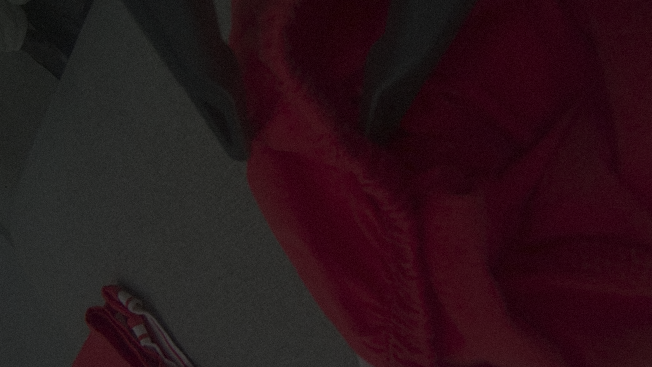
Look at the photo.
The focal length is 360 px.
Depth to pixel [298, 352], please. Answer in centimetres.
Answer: roughly 24.4 cm
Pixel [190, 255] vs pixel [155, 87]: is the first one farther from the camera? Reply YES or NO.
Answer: YES
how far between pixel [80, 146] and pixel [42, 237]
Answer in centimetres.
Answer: roughly 15.7 cm
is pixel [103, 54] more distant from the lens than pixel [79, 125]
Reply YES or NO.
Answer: NO
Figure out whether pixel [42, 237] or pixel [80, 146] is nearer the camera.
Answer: pixel [80, 146]
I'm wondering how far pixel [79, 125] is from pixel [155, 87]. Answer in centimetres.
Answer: roughly 9.4 cm
